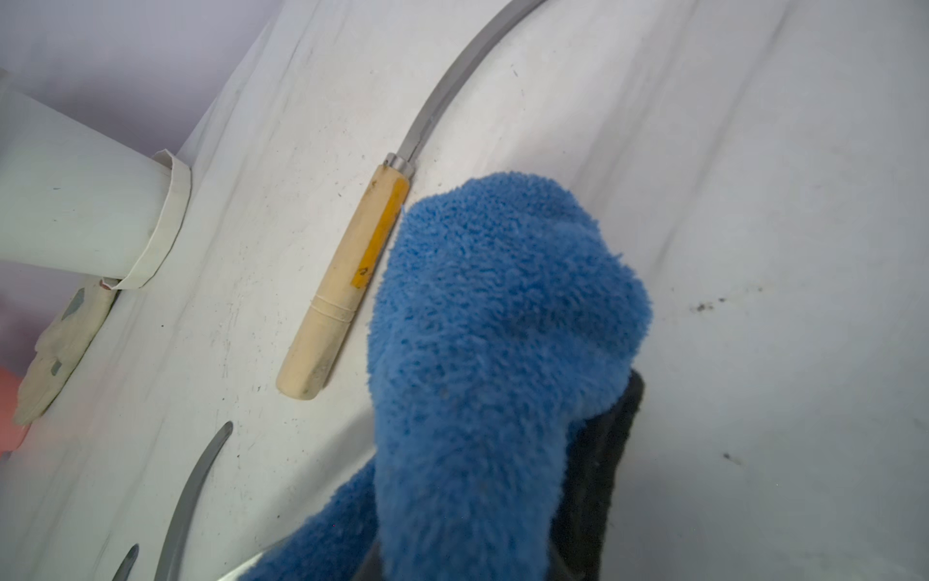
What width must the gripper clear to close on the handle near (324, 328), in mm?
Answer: 24 millimetres
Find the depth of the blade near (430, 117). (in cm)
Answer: 19.4 centimetres
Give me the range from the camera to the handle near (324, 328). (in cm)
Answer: 17.5 centimetres
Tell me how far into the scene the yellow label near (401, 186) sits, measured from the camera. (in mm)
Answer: 185 millimetres
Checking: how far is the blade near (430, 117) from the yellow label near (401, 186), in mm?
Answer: 44 millimetres
